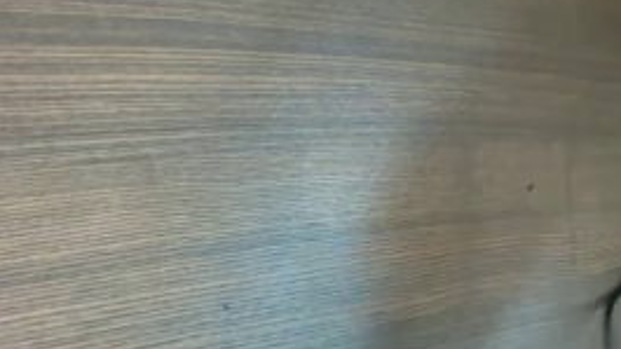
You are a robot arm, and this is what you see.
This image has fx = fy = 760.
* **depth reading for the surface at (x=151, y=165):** 361 millimetres
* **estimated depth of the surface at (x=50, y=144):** 338 millimetres
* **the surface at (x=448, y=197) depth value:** 466 millimetres
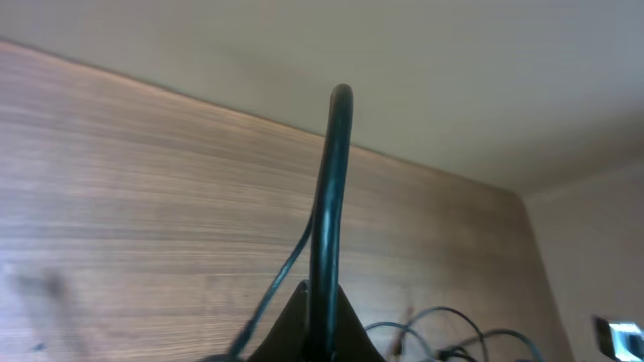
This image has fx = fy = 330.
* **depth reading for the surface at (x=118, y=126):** 456 millimetres
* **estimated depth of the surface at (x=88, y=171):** 416 millimetres
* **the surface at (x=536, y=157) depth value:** 792 millimetres
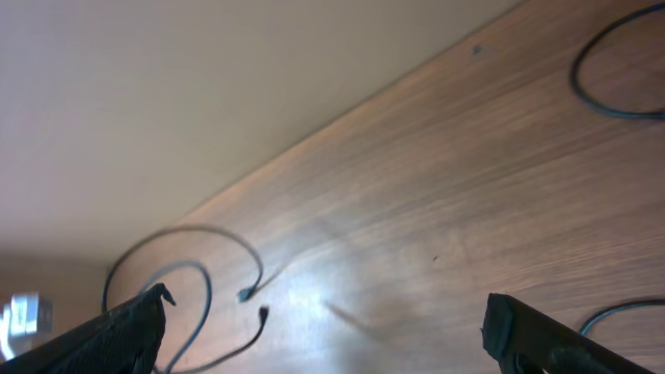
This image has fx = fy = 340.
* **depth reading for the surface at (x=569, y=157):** 413 millimetres
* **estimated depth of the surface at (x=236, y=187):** 804 millimetres
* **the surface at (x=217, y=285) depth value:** 743 millimetres
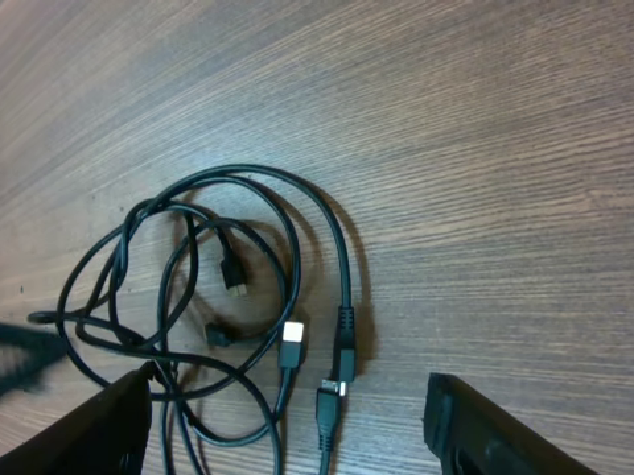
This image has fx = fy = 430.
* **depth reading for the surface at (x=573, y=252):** 202 millimetres
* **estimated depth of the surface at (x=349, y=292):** 256 millimetres
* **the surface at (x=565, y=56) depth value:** 203 millimetres
